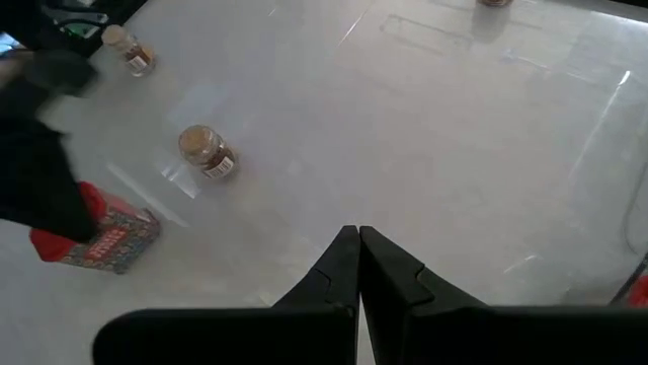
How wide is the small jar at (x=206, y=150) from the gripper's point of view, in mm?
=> 39 mm
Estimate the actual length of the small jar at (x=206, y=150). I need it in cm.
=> 6 cm
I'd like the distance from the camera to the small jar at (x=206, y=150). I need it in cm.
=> 32 cm
